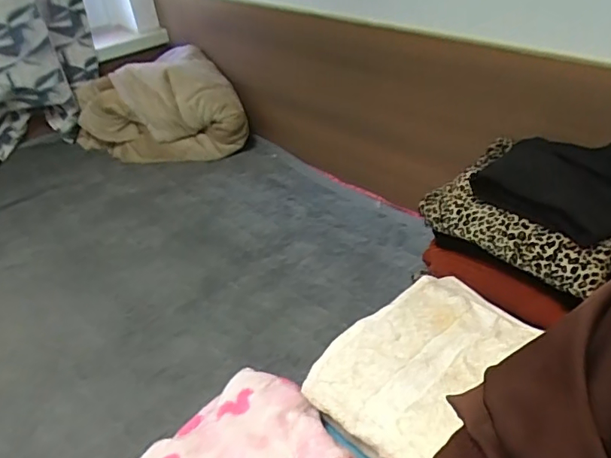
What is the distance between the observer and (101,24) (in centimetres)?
188.0

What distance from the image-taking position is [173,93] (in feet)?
4.821

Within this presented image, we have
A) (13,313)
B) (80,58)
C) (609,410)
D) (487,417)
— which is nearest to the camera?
(609,410)

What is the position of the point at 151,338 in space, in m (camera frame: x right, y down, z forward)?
(-0.281, 0.201, 0.953)

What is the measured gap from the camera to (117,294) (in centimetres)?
111.9

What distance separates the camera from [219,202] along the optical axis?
1.381 meters

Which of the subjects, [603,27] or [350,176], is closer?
[603,27]

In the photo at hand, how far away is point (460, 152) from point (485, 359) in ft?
2.021

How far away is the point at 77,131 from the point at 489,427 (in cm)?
160.9

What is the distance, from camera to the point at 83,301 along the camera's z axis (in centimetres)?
107.4

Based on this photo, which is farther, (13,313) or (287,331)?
(13,313)

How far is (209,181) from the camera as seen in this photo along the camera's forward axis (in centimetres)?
150.7

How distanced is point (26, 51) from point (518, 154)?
1.270 metres

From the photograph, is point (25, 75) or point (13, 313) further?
point (25, 75)

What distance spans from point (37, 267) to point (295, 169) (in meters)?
0.746

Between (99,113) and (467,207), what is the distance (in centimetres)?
114.1

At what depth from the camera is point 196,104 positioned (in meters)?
1.479

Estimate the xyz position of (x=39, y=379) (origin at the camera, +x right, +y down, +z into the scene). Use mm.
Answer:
(-470, 267, 933)

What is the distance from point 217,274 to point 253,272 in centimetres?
7.7

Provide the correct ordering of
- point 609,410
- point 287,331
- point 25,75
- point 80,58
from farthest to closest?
point 80,58
point 25,75
point 287,331
point 609,410

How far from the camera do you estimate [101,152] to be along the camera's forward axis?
65.05 inches

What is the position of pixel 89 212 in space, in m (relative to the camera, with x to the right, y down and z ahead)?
(-0.550, -0.042, 1.336)

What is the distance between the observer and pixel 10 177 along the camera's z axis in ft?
4.574
